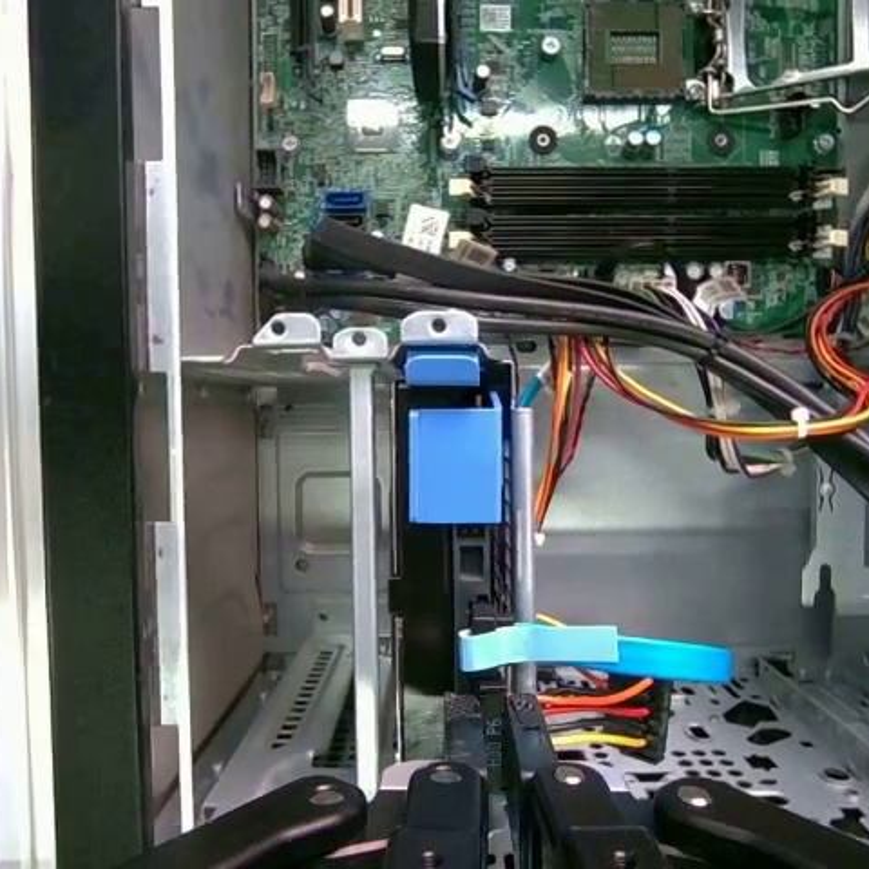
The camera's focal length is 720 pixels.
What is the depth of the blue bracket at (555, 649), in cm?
16.8
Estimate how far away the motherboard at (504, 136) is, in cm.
29.4
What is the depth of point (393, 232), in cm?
29.8
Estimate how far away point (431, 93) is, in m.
0.268
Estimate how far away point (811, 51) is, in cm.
29.5
